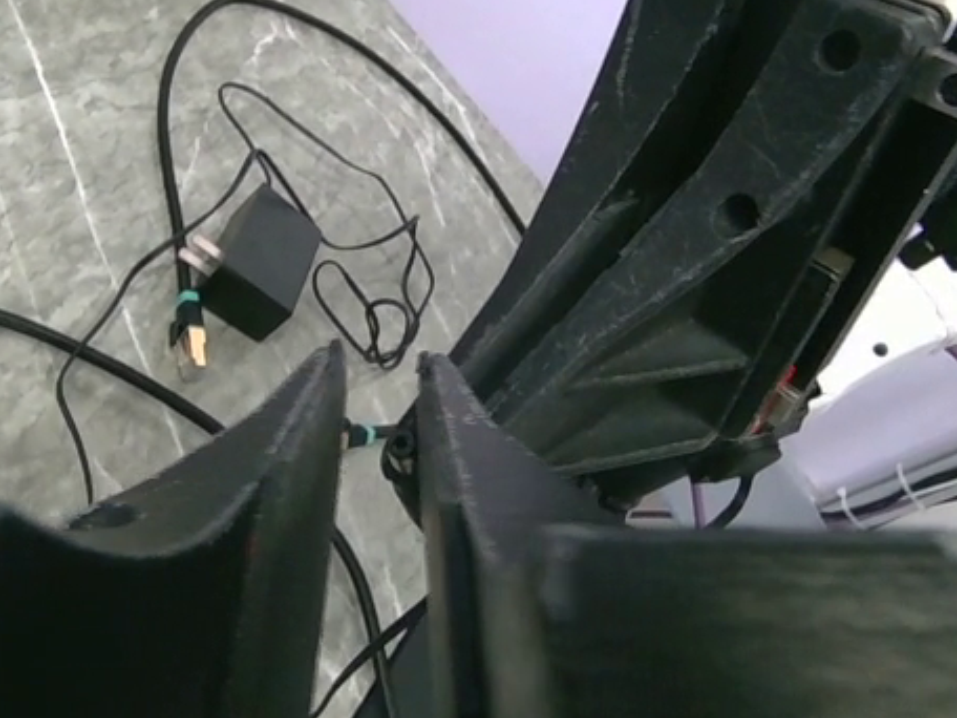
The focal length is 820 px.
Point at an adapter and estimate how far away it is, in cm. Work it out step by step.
Position in the image: (269, 242)
Opposite edges: (219, 242), (304, 284)
Size in pixels = √((304 - 219)² + (284 - 242)²) = 95 px
True size ≈ 4.7 cm
Distance from the camera = focal length · true size / size in pixels = 820 · 4.7 / 95 = 40.6 cm
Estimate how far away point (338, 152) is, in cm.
56.2
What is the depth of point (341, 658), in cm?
34.8
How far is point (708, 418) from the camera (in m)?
0.187
